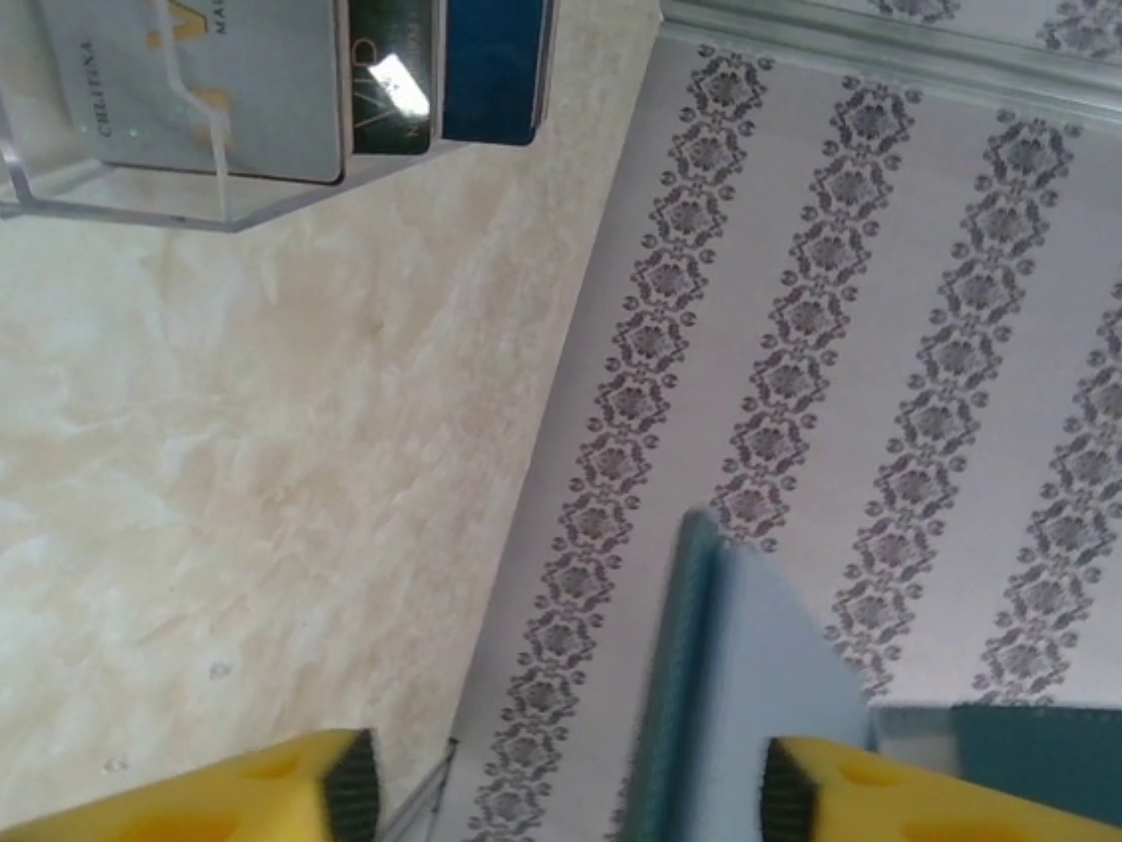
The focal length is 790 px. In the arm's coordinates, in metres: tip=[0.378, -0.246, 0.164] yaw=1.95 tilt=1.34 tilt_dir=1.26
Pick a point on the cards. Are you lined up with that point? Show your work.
Cards: at (199, 78)
Going straight down, the gripper lands: left of the picture
Offset right in the picture ≈ 0.104 m
Offset up in the picture ≈ -0.007 m
Picture right, in the arm's axes = (cos(yaw), sin(yaw)) = (cos(1.95), sin(1.95)) = (-0.370, 0.929)
Picture up, in the arm's axes = (-sin(yaw), cos(yaw)) = (-0.929, -0.370)
Move = offset right · picture right + offset up · picture up = 0.104 · (-0.370, 0.929) + (-0.007) · (-0.929, -0.370) = (-0.032, 0.099) m
Goal = tip + move = (0.378, -0.246) + (-0.032, 0.099) = (0.346, -0.147) m
Length of the move = √((-0.032)² + 0.099²) = 0.104 m
Lined up (within 0.02 m)? 0.104 ≥ 0.02, so no
